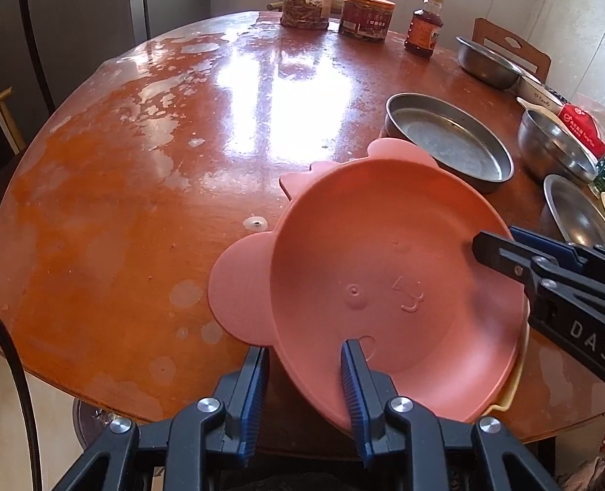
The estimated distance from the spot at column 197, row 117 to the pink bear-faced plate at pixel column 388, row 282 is 218 millimetres.
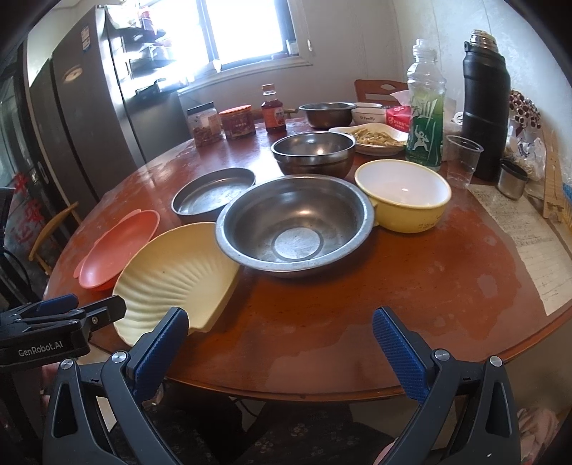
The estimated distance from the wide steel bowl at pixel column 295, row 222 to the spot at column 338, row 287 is 99 millimetres.
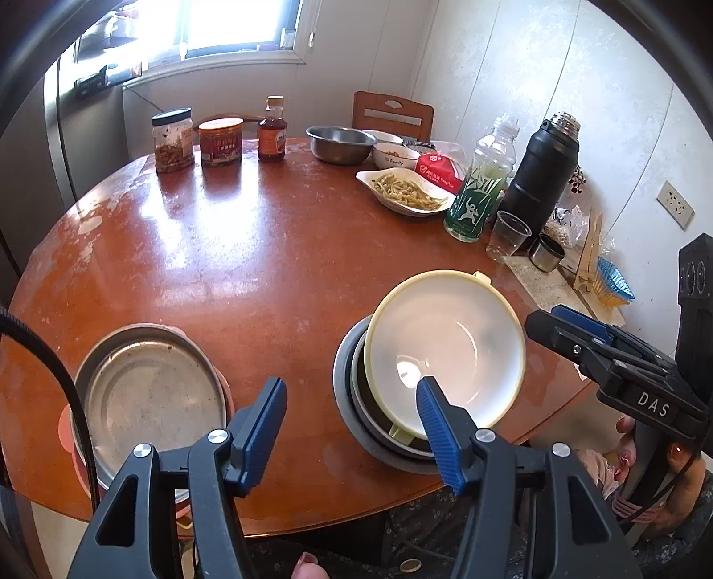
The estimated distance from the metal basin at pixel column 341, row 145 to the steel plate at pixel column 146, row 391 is 550 millimetres.
